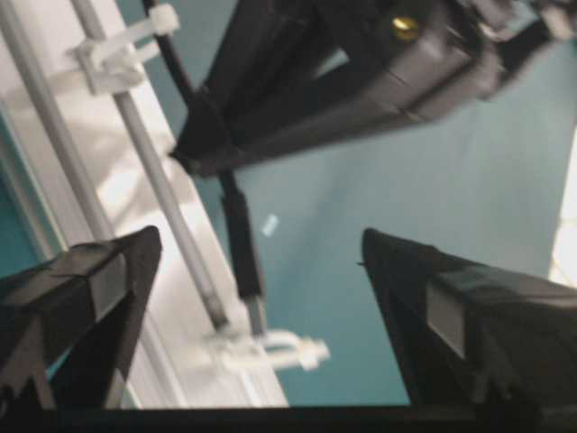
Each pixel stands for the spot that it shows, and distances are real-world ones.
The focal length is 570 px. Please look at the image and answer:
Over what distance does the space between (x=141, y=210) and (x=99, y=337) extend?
0.094 metres

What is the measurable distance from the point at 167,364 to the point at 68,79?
4.37 inches

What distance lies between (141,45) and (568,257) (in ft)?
1.341

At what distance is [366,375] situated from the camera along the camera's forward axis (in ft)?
1.034

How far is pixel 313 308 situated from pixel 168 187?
11.3 centimetres

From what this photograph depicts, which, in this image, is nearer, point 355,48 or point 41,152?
point 355,48

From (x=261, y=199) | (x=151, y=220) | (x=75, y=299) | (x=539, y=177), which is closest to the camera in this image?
(x=75, y=299)

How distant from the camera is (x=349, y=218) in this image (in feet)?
1.077

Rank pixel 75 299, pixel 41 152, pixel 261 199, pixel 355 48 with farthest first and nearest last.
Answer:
1. pixel 261 199
2. pixel 41 152
3. pixel 355 48
4. pixel 75 299

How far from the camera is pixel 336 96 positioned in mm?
132

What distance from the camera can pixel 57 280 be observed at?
0.340ft

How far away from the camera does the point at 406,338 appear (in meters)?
0.137

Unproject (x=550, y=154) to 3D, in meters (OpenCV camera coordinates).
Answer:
(0.238, -0.050, 0.500)

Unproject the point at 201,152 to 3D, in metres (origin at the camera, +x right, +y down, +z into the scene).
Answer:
(-0.023, -0.018, 0.174)

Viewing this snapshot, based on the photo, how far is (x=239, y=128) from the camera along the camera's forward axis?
160 mm

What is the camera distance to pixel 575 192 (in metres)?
0.524

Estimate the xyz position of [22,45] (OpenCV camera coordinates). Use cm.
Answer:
(-8.9, -5.8, 20.1)

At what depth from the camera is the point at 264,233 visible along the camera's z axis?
28.8cm

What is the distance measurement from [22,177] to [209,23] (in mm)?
132

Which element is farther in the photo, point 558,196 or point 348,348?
point 558,196

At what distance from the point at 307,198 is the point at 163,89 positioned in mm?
96

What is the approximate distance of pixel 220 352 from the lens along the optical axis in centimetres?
22.2

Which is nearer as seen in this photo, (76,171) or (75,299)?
(75,299)
